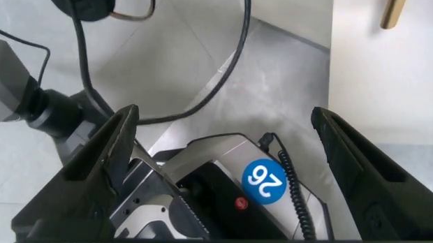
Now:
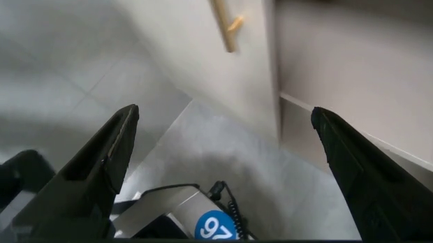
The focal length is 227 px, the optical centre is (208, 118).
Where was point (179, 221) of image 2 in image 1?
[226, 167]
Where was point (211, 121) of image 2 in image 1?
[258, 80]
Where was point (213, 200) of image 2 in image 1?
[262, 149]
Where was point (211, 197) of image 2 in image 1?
[260, 146]
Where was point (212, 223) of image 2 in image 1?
[261, 170]
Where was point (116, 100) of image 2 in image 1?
[163, 55]
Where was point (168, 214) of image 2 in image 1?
[215, 161]
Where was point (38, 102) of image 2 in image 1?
[93, 49]
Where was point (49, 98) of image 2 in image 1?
[103, 46]
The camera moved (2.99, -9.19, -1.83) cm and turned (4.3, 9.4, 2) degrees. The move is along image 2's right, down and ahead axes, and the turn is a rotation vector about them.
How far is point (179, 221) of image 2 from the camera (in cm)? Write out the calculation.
Same point in image 1: (226, 167)
Lens distortion: small
Without the rotation = (226, 167) rotated by (-4.3, -9.4, -2) degrees = (191, 185)
Shift in y = 185 - 221 = -36 px
Pixels from centre = 185 - 118 = 67 px
Depth = (focal length * move down - pixels from centre * move ahead) / shift = (227 * (-9.19) - 67 * (-1.83)) / (-36) = (-2086.13 - (-122.61)) / (-36) = -1963.52 / (-36) = 54.5 cm
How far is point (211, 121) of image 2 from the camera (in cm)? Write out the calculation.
Same point in image 1: (258, 80)
Lens distortion: small
Without the rotation = (258, 80) rotated by (-4.3, -9.4, -2) degrees = (219, 97)
Shift in y = 97 - 121 = -24 px
Pixels from centre = 97 - 118 = -21 px
Depth = (focal length * move down - pixels from centre * move ahead) / shift = (227 * (-9.19) - (-21) * (-1.83)) / (-24) = (-2086.13 - 38.43) / (-24) = -2124.56 / (-24) = 88.5 cm
